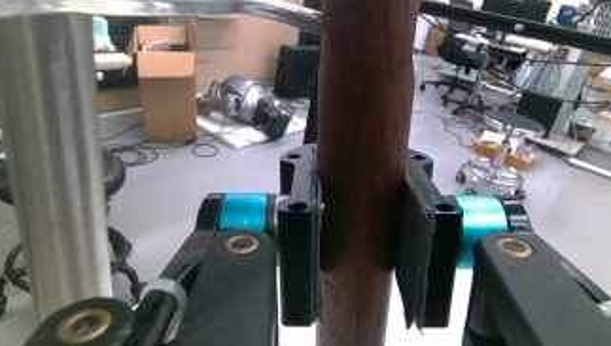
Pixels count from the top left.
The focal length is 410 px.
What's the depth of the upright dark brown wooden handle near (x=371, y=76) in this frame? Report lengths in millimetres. Approx. 80 millimetres
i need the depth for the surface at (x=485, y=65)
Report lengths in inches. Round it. Approx. 150 inches
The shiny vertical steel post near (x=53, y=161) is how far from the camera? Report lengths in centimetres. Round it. Approx. 10 centimetres
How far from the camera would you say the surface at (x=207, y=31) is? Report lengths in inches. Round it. Approx. 110 inches
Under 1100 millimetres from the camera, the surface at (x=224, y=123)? No
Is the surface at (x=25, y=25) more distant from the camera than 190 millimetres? No
